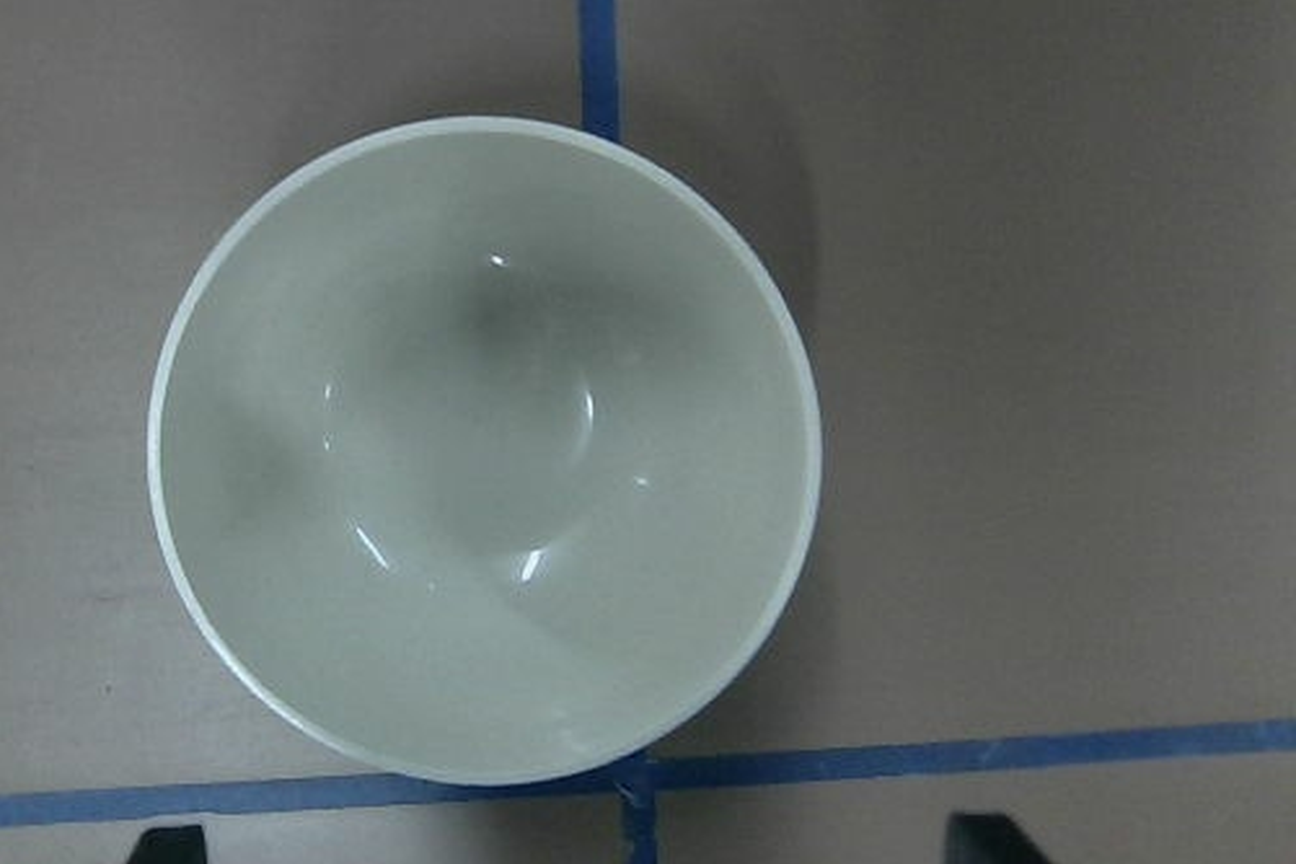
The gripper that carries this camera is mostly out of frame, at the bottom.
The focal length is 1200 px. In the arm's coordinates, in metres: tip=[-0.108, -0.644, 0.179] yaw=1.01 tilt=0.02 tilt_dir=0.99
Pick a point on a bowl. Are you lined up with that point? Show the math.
Bowl: at (485, 451)
Going straight down, the gripper lands at: (513, 544)
Offset right in the picture ~ -0.008 m
Offset up in the picture ~ 0.027 m
Picture right, in the arm's axes = (cos(yaw), sin(yaw)) = (cos(1.01), sin(1.01)) = (0.532, 0.847)
Picture up, in the arm's axes = (-sin(yaw), cos(yaw)) = (-0.847, 0.532)
Move = offset right * picture right + offset up * picture up = -0.008 * (0.532, 0.847) + 0.027 * (-0.847, 0.532) = (-0.027, 0.008) m
Target = tip + move = (-0.108, -0.644) + (-0.027, 0.008) = (-0.135, -0.636) m
Distance to move = sqrt((-0.027)**2 + 0.008**2) = 0.028 m
Lined up (within 0.02 m)? 0.028 >= 0.02, so no
